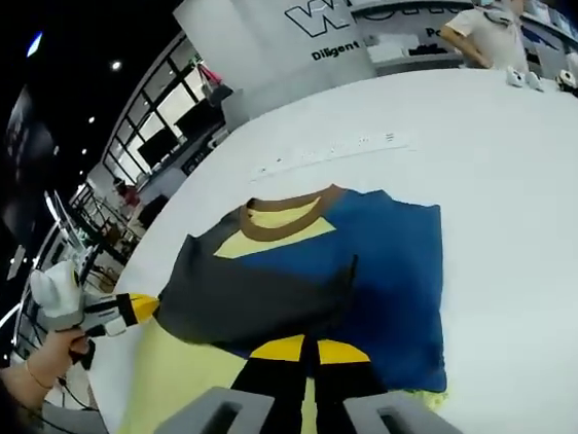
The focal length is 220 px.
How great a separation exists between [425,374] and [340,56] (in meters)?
2.611

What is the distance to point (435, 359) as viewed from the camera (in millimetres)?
82

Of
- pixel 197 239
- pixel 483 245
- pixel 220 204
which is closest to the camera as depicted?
pixel 483 245

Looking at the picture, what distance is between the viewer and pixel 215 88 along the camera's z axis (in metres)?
2.099

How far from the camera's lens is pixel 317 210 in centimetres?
23.3

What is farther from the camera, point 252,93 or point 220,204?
point 252,93

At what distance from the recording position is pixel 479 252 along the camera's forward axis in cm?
11.5

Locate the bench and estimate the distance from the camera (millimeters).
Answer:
(334, 145), 346 millimeters

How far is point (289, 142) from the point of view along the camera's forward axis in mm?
460

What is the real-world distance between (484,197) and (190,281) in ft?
1.151

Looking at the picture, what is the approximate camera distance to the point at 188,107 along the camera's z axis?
10.589 ft

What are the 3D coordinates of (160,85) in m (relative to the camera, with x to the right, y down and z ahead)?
(-2.392, -2.478, 2.952)

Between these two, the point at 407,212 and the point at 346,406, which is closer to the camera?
the point at 346,406

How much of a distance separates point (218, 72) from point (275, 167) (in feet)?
8.072

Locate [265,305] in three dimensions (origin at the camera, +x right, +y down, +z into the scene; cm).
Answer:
(-2.1, 7.6, 17.6)

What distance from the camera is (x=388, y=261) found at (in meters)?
0.147

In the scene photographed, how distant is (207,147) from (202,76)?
91.8cm

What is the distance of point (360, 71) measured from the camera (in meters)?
1.890
